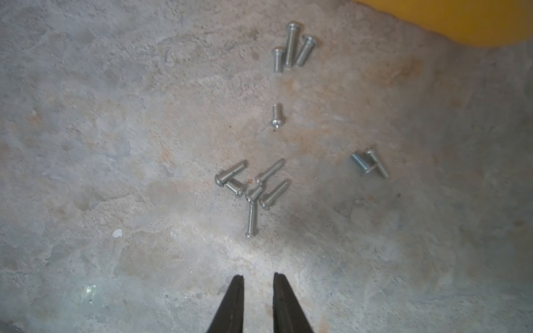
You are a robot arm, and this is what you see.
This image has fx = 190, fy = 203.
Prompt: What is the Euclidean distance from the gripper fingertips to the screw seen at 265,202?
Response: Approximately 52 millimetres.

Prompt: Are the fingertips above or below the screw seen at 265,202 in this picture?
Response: Below.

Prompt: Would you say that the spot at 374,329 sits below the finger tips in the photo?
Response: Yes.

